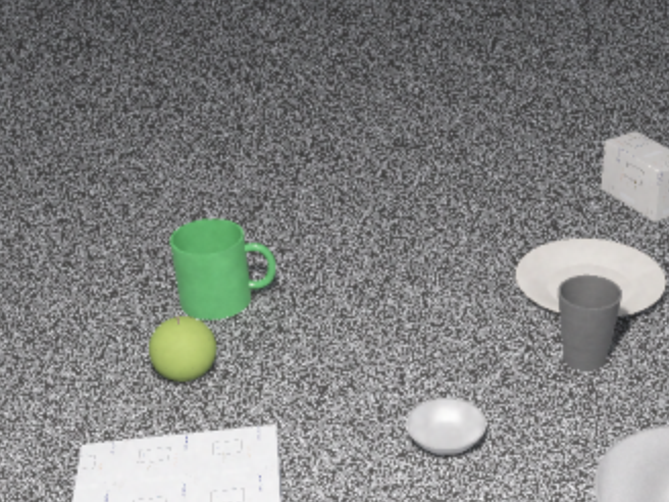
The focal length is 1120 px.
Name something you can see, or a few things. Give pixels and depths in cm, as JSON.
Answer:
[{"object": "mug", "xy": [215, 274], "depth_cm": 140.9}, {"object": "box", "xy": [645, 176], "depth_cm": 158.4}, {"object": "cup", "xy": [588, 325], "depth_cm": 125.7}]

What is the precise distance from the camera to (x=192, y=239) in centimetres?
147.6

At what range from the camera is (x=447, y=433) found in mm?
1214

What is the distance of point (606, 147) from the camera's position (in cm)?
164.8

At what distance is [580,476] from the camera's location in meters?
1.147

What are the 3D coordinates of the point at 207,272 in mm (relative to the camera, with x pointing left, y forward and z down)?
(156, 1406, 27)

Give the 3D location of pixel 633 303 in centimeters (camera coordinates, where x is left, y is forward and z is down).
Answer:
(-38.1, 140.0, 6.6)

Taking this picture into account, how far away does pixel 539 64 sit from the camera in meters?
2.130

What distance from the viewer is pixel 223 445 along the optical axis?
114.6cm

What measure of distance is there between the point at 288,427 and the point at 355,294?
0.904 ft

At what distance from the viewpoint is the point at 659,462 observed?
1.097 meters

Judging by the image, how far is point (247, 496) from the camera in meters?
1.078
